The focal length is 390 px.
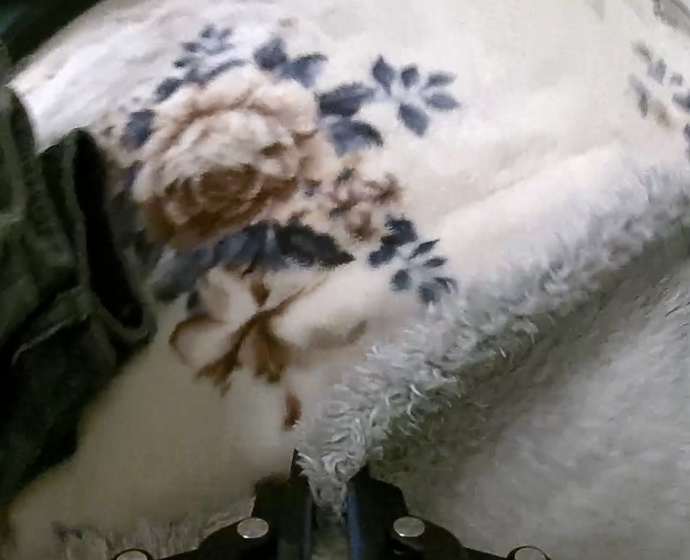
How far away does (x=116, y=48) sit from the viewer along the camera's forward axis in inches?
11.07

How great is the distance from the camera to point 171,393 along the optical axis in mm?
197

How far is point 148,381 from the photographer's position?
200 mm

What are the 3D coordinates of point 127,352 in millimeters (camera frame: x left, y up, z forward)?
(125, -38, 200)

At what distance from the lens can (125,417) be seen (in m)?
0.20

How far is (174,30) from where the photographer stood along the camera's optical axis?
28.1 centimetres

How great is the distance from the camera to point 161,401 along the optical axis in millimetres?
198

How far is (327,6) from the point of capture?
278 mm

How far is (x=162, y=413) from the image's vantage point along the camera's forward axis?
19.6cm

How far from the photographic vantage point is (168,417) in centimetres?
19.5
